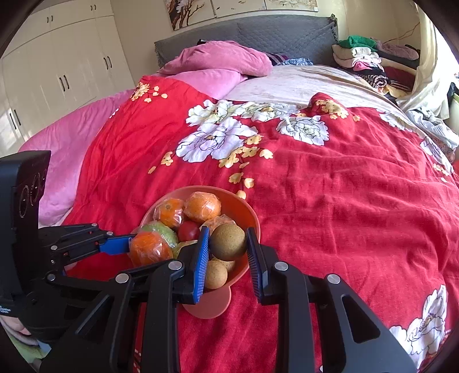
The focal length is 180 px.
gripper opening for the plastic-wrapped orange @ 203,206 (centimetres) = 4.0
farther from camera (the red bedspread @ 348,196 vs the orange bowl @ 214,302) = red bedspread
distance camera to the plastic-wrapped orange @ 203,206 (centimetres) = 18.9
